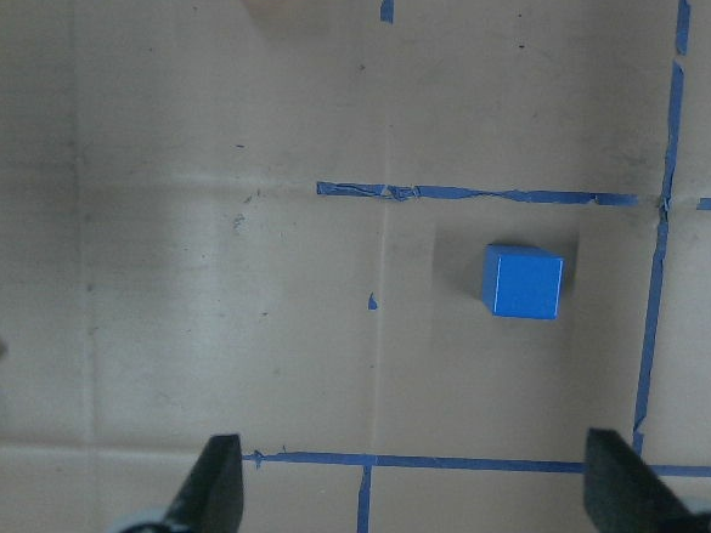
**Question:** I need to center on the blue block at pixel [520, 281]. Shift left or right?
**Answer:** right

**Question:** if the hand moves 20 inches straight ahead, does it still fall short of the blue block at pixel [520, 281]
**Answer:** no

